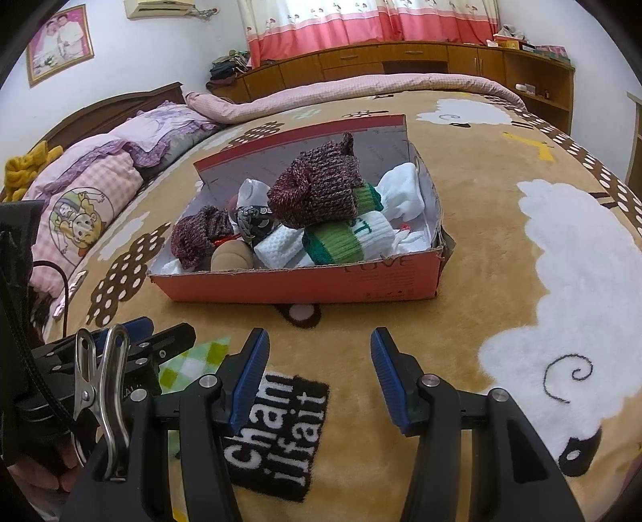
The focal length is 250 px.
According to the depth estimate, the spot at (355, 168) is 6.2 inches from the camera.
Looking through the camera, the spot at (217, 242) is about 8.6 inches away.
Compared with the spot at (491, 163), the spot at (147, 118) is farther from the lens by 20.2 inches.
